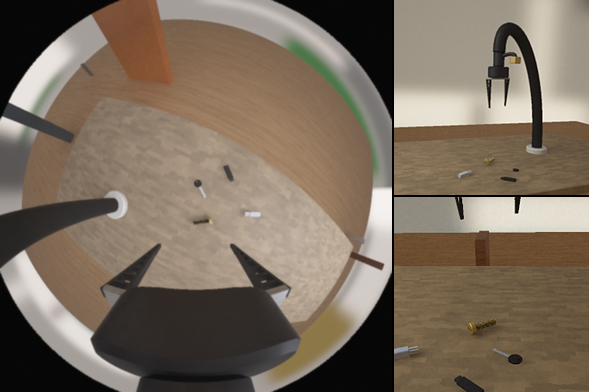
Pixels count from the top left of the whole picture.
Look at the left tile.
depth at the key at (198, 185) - 36.6cm
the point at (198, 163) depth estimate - 36.9cm
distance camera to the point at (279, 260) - 37.0cm
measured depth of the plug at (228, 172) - 36.0cm
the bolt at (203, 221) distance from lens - 35.5cm
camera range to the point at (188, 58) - 117.0cm
